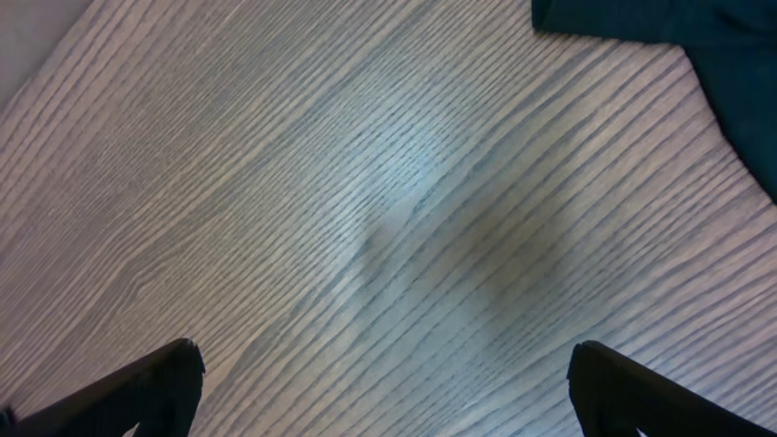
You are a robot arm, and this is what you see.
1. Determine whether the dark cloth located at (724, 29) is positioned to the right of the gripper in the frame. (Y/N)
Y
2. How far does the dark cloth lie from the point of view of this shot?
20.8 centimetres
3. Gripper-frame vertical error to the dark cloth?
up by 7.5 centimetres
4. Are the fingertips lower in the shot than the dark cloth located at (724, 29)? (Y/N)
Y
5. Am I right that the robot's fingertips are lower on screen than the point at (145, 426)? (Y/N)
N
